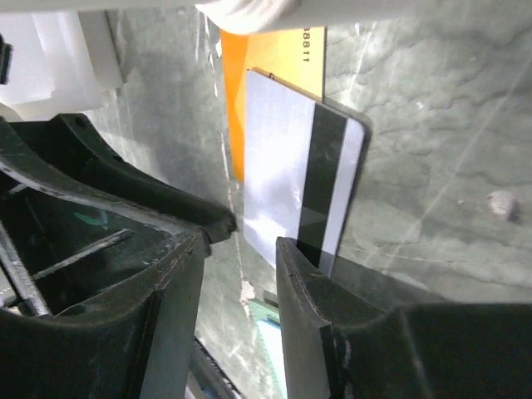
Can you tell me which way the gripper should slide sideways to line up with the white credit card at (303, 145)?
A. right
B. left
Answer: A
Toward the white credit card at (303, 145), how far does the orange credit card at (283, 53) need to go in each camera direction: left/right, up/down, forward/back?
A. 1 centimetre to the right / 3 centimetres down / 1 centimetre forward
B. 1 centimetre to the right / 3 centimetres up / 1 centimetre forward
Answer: A
